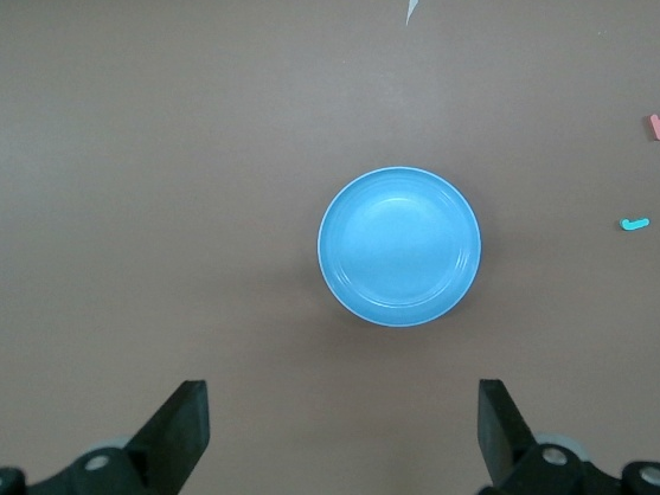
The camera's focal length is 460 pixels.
Q: How far laterally do the gripper fingers have to travel to be aligned with the blue plate at pixel [399, 233]? Measure in millimeters. Return JSON. Count left as positive.
A: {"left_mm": -42}
Q: Compute the depth of the blue plate at pixel [399, 233] in camera coordinates. Measure in millimeters. Return JSON.
A: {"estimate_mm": 572}
